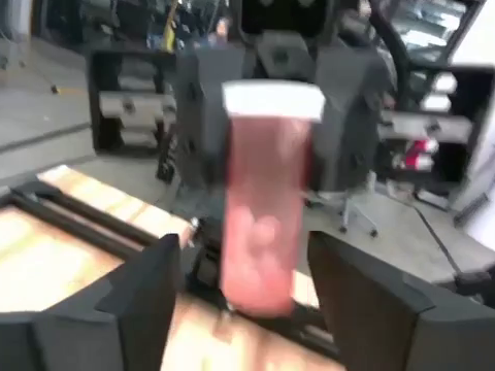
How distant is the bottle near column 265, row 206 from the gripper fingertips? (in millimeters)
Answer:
roughly 21 millimeters
